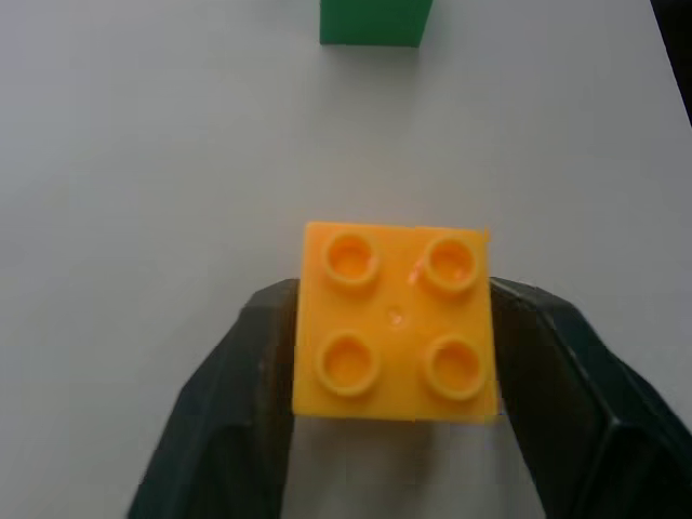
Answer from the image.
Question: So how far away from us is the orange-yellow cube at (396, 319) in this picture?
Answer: 7.7 centimeters or so.

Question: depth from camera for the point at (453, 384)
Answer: Close to 7.4 centimeters.

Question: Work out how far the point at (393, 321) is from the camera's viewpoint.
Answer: It's about 7.6 centimeters away.

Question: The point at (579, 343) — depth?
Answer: Its depth is about 6.8 centimeters.

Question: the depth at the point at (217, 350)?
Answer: Estimated at 6.9 centimeters.

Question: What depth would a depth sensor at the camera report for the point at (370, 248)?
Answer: Its depth is about 7.9 centimeters.

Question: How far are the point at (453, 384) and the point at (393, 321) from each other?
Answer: Straight line: 1.5 centimeters.

